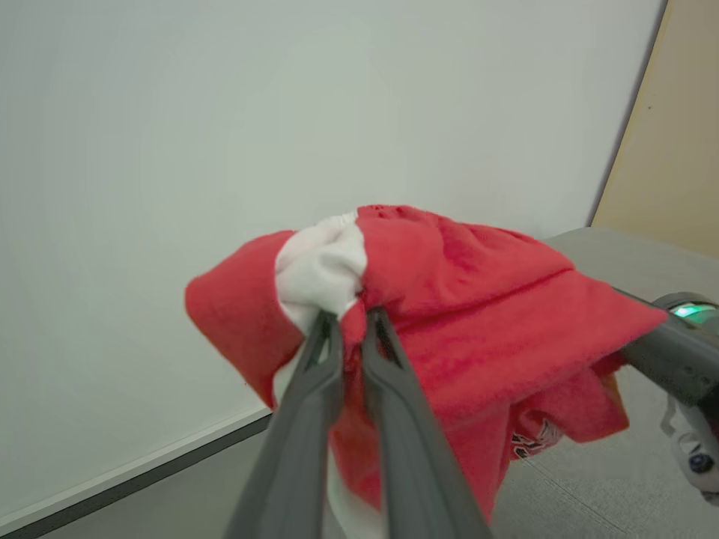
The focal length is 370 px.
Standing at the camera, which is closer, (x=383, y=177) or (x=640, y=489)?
(x=640, y=489)

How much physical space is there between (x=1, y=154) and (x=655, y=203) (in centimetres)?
154.8

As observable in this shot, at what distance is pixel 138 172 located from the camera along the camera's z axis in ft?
1.498

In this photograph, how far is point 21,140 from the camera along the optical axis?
37.1cm

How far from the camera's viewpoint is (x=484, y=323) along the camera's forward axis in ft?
0.403

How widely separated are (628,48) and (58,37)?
145.6 cm

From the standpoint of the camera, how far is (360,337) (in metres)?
0.096

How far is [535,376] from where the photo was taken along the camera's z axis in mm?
113

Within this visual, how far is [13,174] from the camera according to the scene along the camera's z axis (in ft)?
1.232

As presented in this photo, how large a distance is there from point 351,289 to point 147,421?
2.118 ft

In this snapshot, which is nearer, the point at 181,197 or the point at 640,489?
the point at 640,489

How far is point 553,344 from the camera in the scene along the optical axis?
123mm

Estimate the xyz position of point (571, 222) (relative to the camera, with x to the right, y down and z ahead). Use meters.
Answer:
(0.782, -0.172, 1.378)

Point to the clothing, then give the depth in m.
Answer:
[462, 299], 0.119 m

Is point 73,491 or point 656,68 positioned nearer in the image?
point 73,491

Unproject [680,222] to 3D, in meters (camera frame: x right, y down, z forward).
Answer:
(0.950, -0.139, 1.096)

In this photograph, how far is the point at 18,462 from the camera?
0.464m

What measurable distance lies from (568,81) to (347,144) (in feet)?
2.397
